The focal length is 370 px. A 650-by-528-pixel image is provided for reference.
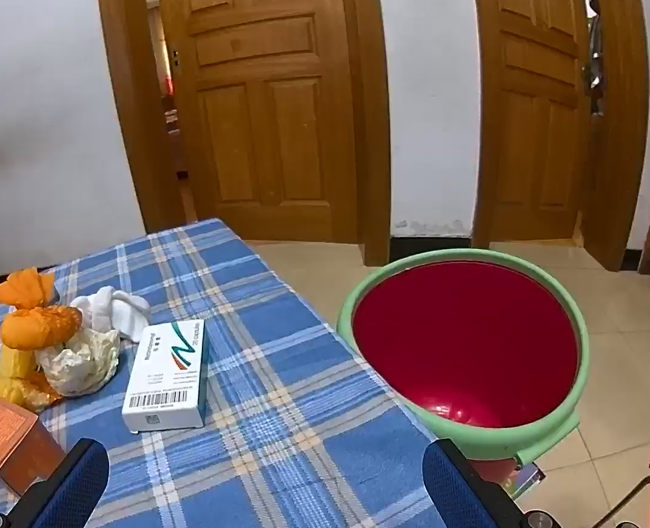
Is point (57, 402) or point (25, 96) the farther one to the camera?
point (25, 96)

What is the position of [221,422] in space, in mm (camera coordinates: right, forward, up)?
(-61, 202, -94)

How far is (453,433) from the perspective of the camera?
0.225 meters

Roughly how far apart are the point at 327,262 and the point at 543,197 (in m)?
1.208

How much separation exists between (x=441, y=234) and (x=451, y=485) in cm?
148.4

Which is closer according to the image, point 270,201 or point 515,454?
point 515,454

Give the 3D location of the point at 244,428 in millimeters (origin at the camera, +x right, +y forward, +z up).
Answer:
(-46, 199, -95)

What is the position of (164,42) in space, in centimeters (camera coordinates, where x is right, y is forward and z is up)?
(-67.6, 141.4, 107.4)

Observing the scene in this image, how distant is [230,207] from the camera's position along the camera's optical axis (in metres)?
1.723

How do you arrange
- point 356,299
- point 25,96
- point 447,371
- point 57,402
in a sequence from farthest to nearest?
1. point 25,96
2. point 447,371
3. point 356,299
4. point 57,402

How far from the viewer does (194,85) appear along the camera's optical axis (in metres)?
1.470

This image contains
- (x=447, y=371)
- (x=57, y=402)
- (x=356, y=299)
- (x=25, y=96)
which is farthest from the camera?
(x=25, y=96)

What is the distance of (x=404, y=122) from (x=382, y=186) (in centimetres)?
25.8

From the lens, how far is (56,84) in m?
1.075

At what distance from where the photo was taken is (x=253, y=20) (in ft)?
4.278

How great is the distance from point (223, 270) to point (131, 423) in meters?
0.210

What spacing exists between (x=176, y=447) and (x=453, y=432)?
0.593 ft

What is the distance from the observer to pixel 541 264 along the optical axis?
158.7cm

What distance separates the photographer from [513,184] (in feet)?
5.411

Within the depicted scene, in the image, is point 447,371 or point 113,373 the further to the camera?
point 447,371

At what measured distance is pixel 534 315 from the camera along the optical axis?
0.370 meters

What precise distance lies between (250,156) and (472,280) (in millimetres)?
1380

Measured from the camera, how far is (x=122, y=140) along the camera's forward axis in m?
1.232
